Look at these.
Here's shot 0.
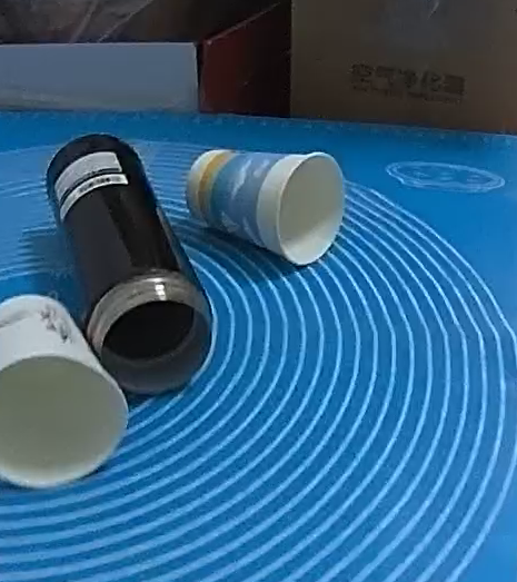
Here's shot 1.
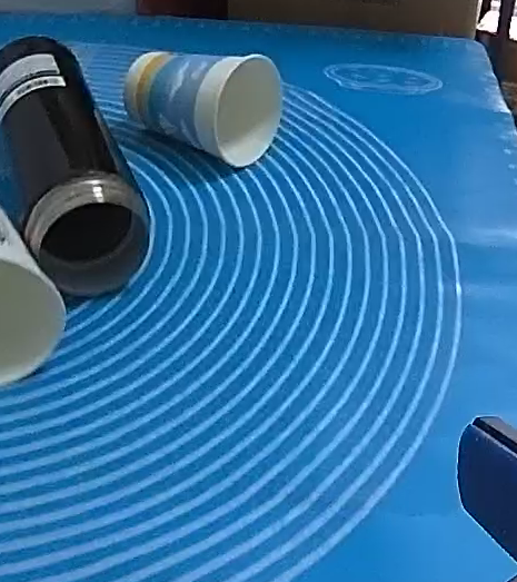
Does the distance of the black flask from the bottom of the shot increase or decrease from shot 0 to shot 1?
increase
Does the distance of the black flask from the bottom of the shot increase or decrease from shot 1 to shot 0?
decrease
